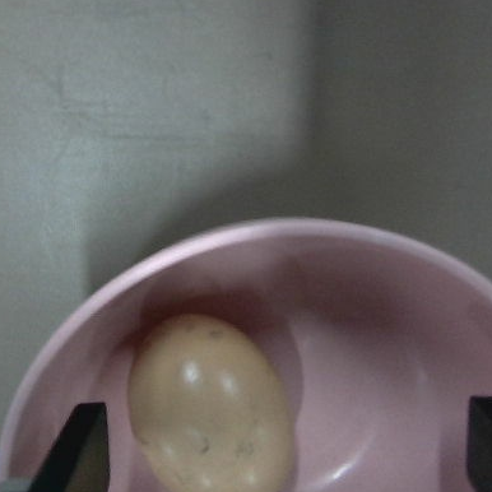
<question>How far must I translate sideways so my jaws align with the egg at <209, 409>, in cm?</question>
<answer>1.9cm to the left</answer>
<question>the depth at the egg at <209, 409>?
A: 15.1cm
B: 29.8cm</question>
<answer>A</answer>
